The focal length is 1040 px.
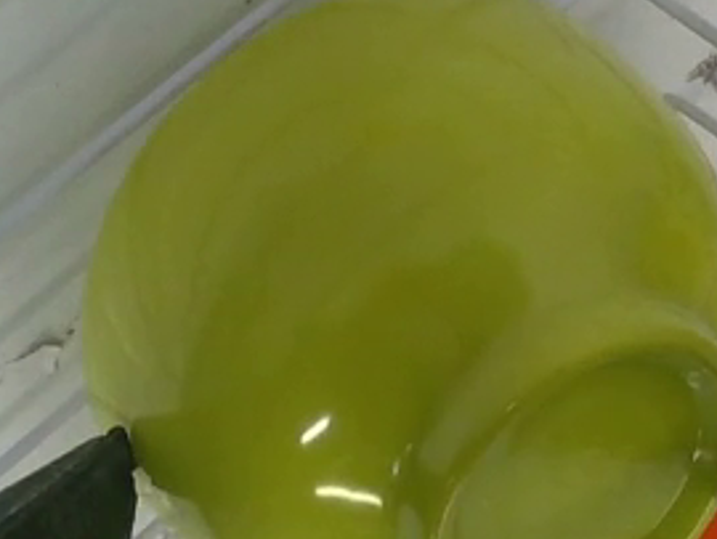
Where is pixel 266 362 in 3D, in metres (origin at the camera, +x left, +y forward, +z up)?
(0.011, 0.127, -0.011)

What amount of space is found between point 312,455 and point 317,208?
30mm

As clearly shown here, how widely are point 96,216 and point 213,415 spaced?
0.065 metres

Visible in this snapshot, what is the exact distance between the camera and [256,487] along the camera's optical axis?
0.128 m

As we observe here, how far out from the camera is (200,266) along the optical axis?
0.449 ft

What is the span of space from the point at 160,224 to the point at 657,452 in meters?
0.075

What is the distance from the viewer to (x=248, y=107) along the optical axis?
5.68 inches

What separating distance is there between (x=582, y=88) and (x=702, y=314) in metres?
0.035

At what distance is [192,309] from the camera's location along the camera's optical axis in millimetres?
136

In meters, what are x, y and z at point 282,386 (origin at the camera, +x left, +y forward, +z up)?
(0.009, 0.126, -0.014)

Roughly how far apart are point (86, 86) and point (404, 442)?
87 millimetres

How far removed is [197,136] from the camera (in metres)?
0.147

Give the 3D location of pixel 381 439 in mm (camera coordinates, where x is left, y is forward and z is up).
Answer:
(-3, 123, -20)

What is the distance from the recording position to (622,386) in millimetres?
128

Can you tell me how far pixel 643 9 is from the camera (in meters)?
0.213

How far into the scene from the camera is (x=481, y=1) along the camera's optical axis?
0.154 metres

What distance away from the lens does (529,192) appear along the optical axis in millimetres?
130

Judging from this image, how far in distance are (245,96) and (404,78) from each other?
0.023 metres
